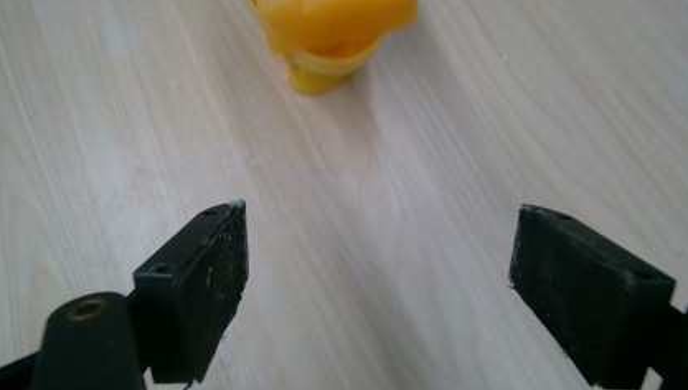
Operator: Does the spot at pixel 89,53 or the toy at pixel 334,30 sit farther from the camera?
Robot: the spot at pixel 89,53
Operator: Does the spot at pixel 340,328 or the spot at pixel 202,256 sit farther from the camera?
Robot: the spot at pixel 340,328
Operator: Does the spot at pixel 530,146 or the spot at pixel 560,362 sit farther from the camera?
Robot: the spot at pixel 530,146
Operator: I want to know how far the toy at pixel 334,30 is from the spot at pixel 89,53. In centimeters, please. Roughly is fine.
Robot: 17 centimeters
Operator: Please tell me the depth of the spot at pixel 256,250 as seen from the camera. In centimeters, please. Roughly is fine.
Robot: 19 centimeters
